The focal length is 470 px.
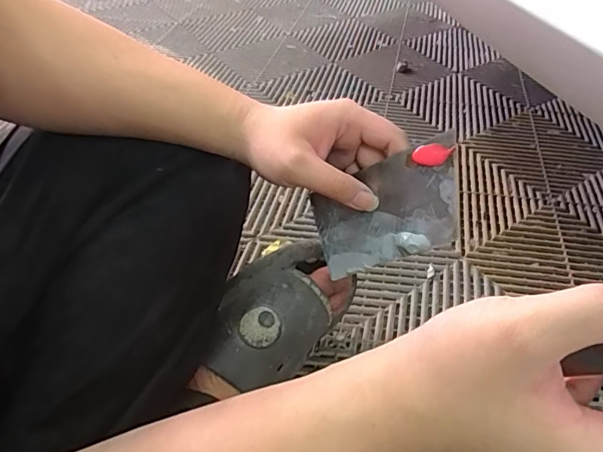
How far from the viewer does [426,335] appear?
7.87 inches

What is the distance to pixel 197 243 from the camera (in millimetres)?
409

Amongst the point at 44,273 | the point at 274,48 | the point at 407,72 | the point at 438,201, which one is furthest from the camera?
the point at 274,48

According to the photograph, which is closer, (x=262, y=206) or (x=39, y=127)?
(x=39, y=127)

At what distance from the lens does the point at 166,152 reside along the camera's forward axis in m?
0.416

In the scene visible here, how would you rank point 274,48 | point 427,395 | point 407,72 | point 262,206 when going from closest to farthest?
point 427,395 → point 262,206 → point 407,72 → point 274,48

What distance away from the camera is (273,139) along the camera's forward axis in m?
0.355

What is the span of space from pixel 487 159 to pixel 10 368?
68.5cm

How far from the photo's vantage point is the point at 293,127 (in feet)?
1.166

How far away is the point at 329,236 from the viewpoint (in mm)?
384

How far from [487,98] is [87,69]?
79.1cm

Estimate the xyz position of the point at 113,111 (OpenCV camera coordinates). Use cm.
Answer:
(-13.7, -8.8, 38.6)

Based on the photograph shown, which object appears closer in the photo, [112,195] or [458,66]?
[112,195]

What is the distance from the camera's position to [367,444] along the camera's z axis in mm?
196

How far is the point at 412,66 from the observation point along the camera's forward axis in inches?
41.97

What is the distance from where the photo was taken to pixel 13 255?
1.233 ft

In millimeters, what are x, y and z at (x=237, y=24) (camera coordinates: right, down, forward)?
(-160, -533, 1276)

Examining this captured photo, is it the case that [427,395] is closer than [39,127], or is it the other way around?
[427,395]

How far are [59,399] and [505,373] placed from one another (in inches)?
12.38

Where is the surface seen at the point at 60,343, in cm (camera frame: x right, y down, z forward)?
(-16.4, 8.2, 37.5)

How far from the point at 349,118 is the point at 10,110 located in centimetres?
25.5

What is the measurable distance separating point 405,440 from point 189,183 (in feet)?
0.939

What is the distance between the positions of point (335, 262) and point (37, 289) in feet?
0.690
